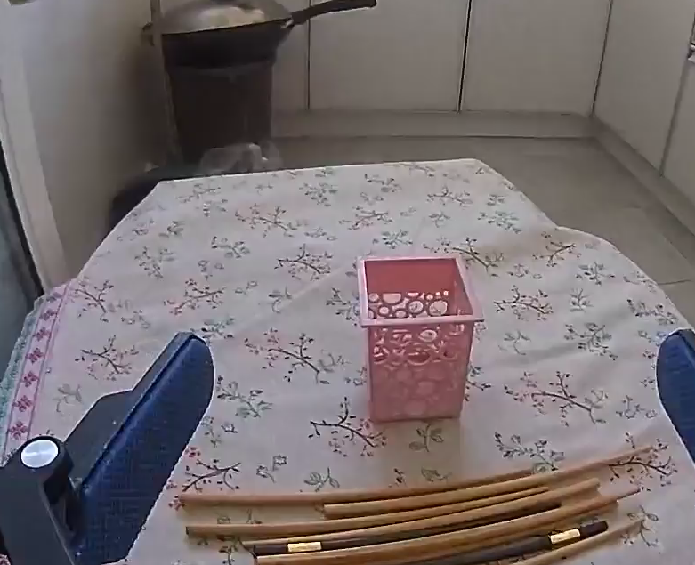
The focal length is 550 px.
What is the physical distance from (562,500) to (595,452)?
0.051m

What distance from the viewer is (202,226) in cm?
59.7

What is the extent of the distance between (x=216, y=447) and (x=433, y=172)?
1.523ft

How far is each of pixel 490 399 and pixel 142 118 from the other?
3.566 feet

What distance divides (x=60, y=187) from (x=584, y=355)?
0.792 m

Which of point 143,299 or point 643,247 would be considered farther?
point 643,247

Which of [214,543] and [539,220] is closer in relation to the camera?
[214,543]

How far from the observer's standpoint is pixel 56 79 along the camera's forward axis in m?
0.741

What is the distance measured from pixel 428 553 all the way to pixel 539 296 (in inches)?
11.37

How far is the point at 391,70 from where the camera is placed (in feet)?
4.333

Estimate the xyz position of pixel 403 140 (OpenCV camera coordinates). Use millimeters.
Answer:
(148, -381, 1432)

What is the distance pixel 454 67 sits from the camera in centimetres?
132.0

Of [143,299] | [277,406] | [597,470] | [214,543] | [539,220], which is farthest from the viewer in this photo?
[539,220]

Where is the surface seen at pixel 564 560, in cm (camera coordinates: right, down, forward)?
(12.6, 18.2, 29.5)

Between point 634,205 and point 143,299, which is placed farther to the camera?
point 634,205

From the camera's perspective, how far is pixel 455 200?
64.4 centimetres

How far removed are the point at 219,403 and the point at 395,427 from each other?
0.134 m

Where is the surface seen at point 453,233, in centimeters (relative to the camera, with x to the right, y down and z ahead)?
(11.5, -5.3, 58.7)

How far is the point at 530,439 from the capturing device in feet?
1.240

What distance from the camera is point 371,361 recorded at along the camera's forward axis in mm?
361

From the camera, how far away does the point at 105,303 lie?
1.634ft

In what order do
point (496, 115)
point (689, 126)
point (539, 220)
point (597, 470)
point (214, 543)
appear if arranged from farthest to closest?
point (496, 115)
point (689, 126)
point (539, 220)
point (597, 470)
point (214, 543)

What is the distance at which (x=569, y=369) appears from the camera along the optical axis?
429 mm
